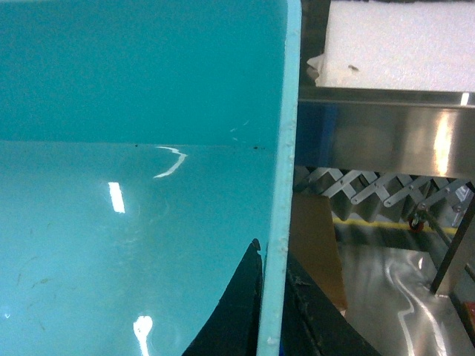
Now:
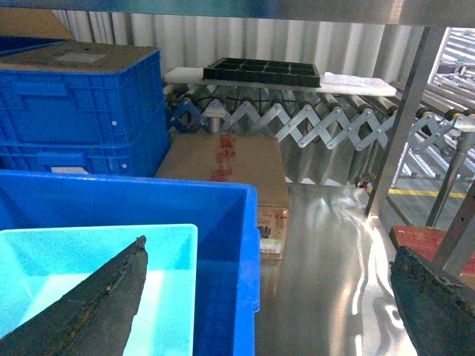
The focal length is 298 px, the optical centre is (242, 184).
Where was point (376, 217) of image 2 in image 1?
[446, 297]
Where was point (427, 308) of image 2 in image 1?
on the gripper
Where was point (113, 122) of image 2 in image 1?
hidden
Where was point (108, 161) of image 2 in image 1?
hidden
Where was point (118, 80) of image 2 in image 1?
hidden
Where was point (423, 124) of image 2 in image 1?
out of view
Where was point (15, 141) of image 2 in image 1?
hidden
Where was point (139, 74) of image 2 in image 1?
hidden
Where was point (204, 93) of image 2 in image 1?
hidden
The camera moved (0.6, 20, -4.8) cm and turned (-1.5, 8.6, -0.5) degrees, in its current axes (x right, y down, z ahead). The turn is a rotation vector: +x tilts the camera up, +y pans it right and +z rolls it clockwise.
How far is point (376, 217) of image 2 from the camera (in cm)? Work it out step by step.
Same point in image 1: (446, 297)
Lens distortion: small
Without the rotation = (446, 297) rotated by (1.5, -8.6, 0.5) degrees = (384, 281)
Shift in y = 281 − 217 = 64 px
Pixels from centre = 281 − 184 = 97 px
Depth = (focal length × move down − pixels from centre × move ahead) ÷ shift = (298 × 20 − 97 × (-4.8)) ÷ 64 = (5960 − (-465.6)) ÷ 64 = 6425.6 ÷ 64 = 100.4 cm
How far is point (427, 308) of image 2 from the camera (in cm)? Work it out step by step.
Same point in image 1: it moves with the camera, so can't triangulate
Estimated depth ≈ 7.9 cm
